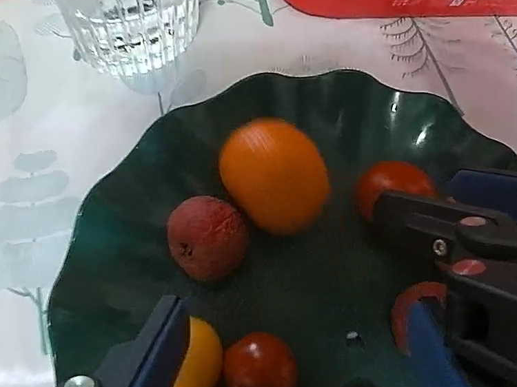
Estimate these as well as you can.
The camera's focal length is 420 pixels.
<question>If your eyes travel up the frame, which of the orange at (276,175) or the small tomato at (260,366) is the final one they meet?</question>
<answer>the orange</answer>
<question>If the dark green wavy plate at (434,117) had to be moved to sit on the centre marker, should it go left or right?</question>
<answer>left</answer>
